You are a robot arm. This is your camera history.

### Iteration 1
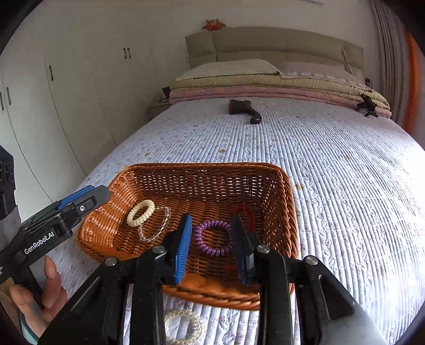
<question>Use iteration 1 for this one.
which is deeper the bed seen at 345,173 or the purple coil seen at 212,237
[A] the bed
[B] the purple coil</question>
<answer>A</answer>

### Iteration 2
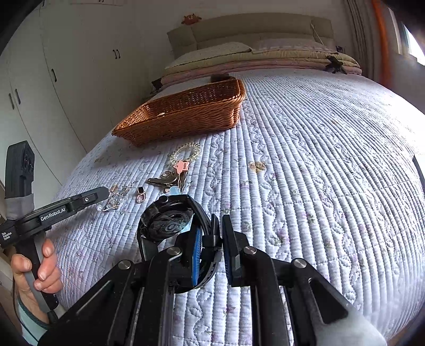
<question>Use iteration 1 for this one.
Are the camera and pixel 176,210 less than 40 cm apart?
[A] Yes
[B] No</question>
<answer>A</answer>

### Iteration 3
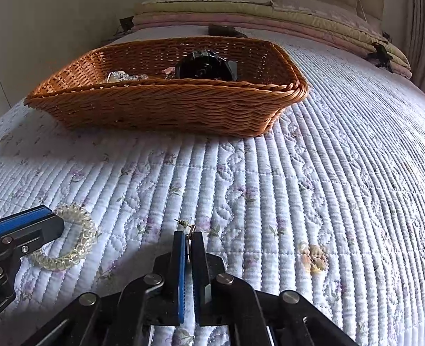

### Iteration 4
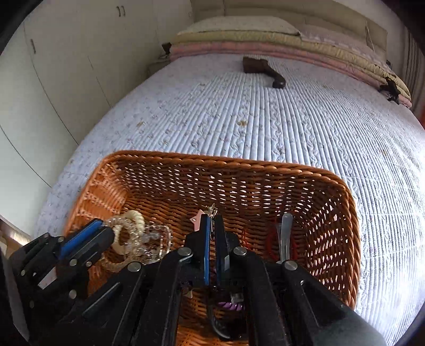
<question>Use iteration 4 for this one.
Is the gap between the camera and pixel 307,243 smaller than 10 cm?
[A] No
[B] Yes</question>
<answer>A</answer>
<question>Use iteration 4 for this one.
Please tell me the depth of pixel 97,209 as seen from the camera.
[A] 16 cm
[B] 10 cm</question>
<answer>A</answer>
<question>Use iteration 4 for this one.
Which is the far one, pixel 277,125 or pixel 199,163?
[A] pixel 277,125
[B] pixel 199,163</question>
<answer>A</answer>
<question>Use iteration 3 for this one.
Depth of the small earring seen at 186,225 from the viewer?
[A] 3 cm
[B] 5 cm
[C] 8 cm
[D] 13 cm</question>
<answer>D</answer>
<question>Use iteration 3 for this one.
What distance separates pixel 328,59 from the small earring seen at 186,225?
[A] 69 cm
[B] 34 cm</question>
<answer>A</answer>
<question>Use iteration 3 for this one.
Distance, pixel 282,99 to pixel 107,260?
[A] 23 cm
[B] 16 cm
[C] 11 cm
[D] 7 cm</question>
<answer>B</answer>
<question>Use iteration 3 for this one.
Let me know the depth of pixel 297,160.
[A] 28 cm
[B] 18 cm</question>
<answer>B</answer>
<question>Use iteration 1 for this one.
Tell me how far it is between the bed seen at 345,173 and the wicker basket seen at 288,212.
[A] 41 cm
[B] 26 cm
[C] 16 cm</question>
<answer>B</answer>
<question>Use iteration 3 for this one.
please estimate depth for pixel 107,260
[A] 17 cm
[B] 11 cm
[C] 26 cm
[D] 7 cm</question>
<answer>B</answer>
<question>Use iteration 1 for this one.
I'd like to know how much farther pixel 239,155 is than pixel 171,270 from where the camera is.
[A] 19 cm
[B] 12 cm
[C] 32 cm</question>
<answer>C</answer>
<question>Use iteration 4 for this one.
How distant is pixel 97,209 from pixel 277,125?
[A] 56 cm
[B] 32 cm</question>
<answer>B</answer>
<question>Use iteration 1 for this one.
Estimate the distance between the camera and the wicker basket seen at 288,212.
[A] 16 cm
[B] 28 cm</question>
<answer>A</answer>
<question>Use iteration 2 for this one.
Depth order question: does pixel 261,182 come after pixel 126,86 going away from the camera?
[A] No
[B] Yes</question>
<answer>A</answer>
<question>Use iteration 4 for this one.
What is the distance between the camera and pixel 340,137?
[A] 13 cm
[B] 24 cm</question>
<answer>B</answer>
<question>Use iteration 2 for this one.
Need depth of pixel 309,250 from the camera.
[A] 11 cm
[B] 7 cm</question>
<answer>A</answer>
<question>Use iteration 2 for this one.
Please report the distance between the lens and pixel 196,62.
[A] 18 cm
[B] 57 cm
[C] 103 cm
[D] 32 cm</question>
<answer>C</answer>
